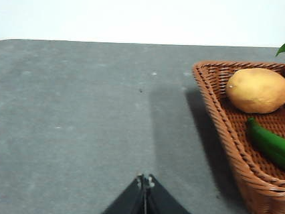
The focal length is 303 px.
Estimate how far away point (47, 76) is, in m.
0.534
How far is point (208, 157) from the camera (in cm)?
35.4
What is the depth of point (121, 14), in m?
0.692
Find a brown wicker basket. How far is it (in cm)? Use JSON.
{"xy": [241, 163], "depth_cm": 25.7}
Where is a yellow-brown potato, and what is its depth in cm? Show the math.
Location: (259, 90)
Edges: (258, 67), (258, 113)
Size in the image = 113 − 67 = 46 px
Actual size ≈ 6.2 cm
Distance = focal length × actual size ÷ size in the image = 303 × 6.2 ÷ 46 = 40.8 cm
